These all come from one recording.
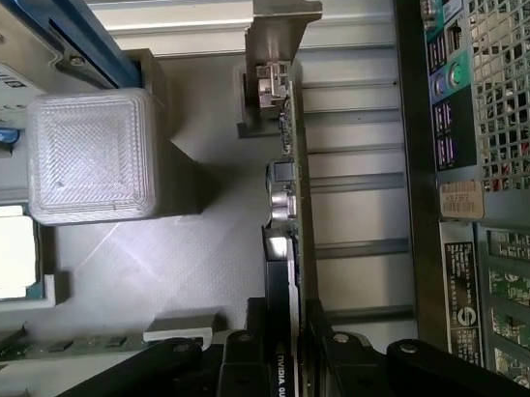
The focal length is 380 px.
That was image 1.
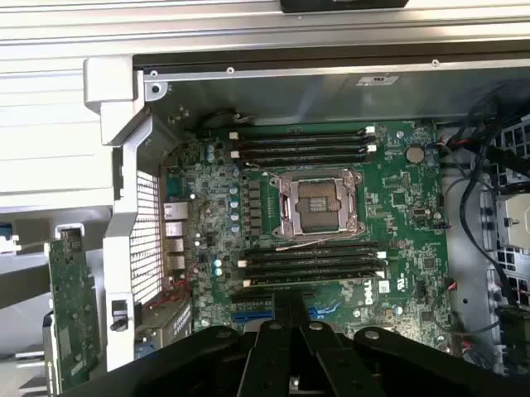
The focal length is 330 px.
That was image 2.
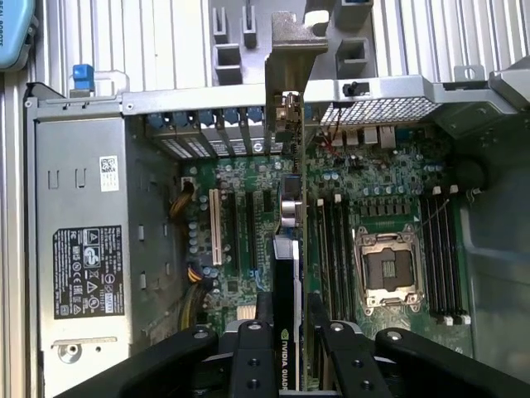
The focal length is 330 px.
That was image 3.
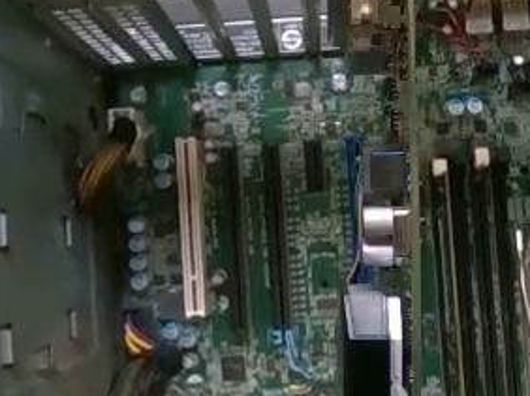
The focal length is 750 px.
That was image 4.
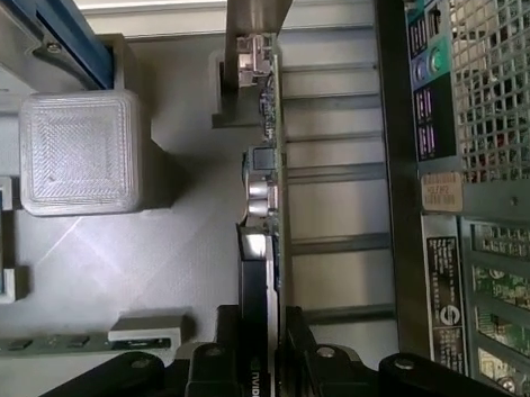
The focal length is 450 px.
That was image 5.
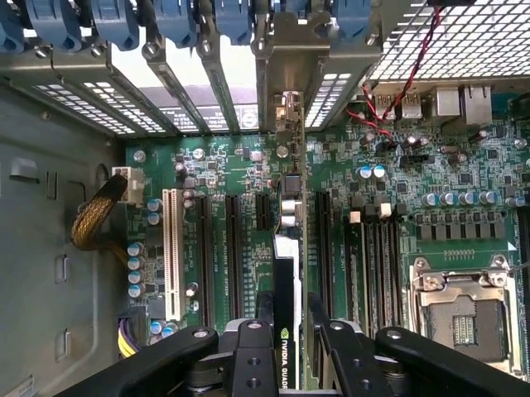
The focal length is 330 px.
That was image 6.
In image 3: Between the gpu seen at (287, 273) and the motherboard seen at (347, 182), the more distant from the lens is the motherboard.
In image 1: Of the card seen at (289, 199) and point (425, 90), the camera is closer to the card seen at (289, 199).
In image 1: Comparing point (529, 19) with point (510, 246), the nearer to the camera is point (529, 19).
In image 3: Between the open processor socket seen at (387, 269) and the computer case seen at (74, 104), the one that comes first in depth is the computer case.
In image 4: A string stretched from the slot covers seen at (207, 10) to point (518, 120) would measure 163 millimetres.
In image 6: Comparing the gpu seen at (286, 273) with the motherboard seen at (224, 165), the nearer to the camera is the gpu.
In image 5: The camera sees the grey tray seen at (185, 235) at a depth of 237 millimetres.
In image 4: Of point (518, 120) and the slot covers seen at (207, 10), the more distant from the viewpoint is point (518, 120).
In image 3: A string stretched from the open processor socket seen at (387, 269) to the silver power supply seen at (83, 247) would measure 310 millimetres.
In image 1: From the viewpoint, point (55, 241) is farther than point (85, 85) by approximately 61 millimetres.
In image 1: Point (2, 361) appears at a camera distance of 188 millimetres.
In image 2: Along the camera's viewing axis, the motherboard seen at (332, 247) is 355 millimetres out.
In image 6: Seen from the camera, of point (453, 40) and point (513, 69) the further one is point (513, 69).
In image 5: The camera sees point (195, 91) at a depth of 238 millimetres.
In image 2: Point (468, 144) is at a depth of 362 millimetres.
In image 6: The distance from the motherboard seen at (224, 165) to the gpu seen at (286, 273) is 107 millimetres.
